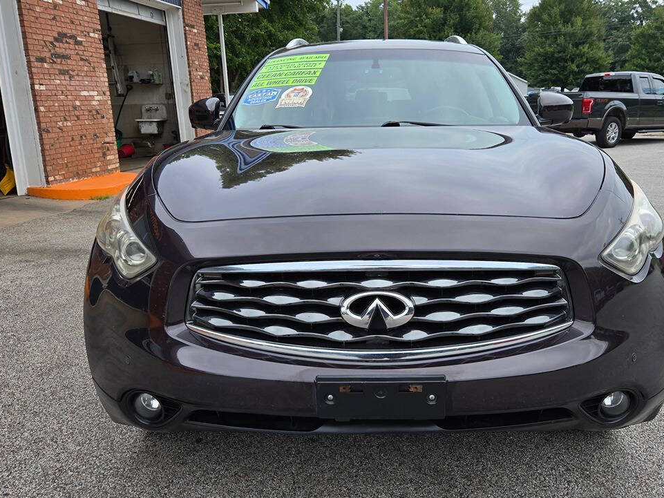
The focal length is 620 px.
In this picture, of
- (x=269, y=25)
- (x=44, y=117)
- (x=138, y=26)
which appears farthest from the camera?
(x=269, y=25)

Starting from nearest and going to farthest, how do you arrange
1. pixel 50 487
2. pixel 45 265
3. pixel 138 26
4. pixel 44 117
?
1. pixel 50 487
2. pixel 45 265
3. pixel 44 117
4. pixel 138 26

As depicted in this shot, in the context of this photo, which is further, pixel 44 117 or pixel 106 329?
pixel 44 117

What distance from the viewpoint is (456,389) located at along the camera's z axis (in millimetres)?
1587

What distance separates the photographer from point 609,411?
1718 mm

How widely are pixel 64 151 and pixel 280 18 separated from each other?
21438 millimetres

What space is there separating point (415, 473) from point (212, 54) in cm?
2514

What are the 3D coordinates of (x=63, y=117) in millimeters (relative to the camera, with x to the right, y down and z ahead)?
(-3474, -1703, 8342)

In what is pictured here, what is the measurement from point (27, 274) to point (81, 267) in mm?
354

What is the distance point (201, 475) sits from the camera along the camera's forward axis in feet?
6.85

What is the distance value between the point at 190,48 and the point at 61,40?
13.7 feet

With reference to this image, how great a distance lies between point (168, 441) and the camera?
2306mm

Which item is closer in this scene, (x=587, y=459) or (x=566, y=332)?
(x=566, y=332)

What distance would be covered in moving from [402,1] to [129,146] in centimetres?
4852

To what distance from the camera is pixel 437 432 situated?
65.5 inches

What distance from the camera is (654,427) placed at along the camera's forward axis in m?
2.27

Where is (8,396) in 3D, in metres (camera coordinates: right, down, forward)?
(-1.36, 0.62, 2.74)

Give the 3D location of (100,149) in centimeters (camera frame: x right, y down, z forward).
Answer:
(-330, -142, 917)

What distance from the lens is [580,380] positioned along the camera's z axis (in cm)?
161

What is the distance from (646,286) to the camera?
170cm

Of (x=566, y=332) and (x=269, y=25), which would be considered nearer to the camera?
(x=566, y=332)

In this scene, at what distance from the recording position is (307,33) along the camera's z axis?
104ft

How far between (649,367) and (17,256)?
193 inches
